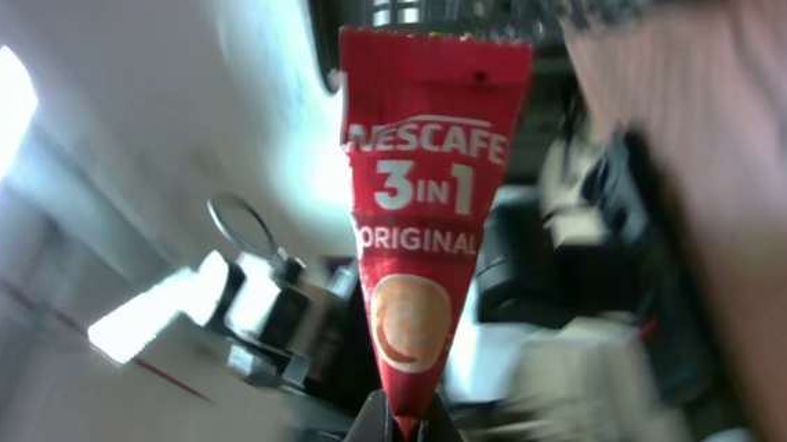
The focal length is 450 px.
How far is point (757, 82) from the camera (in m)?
0.268
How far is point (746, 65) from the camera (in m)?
0.277
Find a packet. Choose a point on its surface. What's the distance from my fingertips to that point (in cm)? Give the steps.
Where the fingertips would meet: pixel (404, 411), depth ≈ 9.5 cm
Packet: pixel (435, 89), depth ≈ 7.8 cm
Ahead = object depth - fingertip depth = 7.8 - 9.5 = -1.7 cm
Right of the fingertips ≈ 0.5 cm
Down from the fingertips ≈ -6.2 cm
Total distance = sqrt(ahead^2 + right^2 + down^2) = sqrt((-1.7)^2 + 0.5^2 + (-6.2)^2) = 6.4 cm
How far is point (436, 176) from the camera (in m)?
0.078
